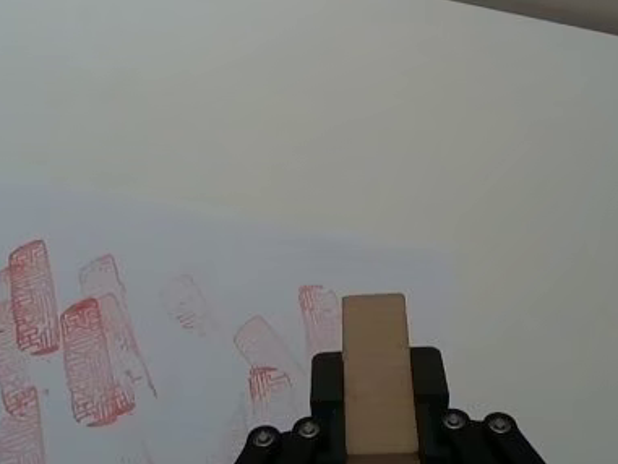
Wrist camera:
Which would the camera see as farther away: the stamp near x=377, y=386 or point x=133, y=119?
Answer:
point x=133, y=119
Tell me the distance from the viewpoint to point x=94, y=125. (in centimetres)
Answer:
25 centimetres
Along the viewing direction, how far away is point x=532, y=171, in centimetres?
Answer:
24 centimetres
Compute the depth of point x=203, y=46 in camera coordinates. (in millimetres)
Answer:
272 millimetres
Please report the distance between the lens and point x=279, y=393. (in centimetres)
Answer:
20 centimetres
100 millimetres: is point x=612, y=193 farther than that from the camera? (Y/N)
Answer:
Y
